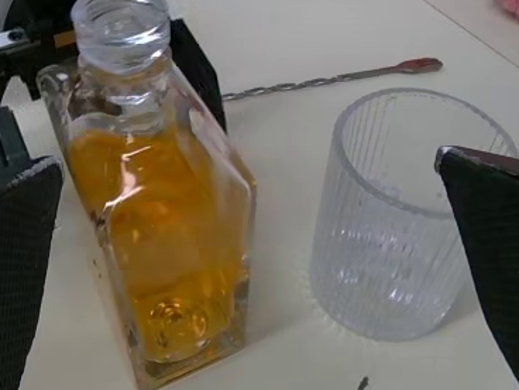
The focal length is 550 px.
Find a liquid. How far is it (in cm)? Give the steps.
Location: (168, 211)
Endpoints: (107, 256), (249, 204)
Apparent size = √((249 − 107)² + (256 − 204)²) = 151 px
Actual size ≈ 5.0 cm
Distance = focal length × actual size / apparent size = 550 × 5.0 / 151 = 18.2 cm
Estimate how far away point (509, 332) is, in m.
0.082
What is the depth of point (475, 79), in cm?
37.1
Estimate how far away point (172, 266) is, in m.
0.187
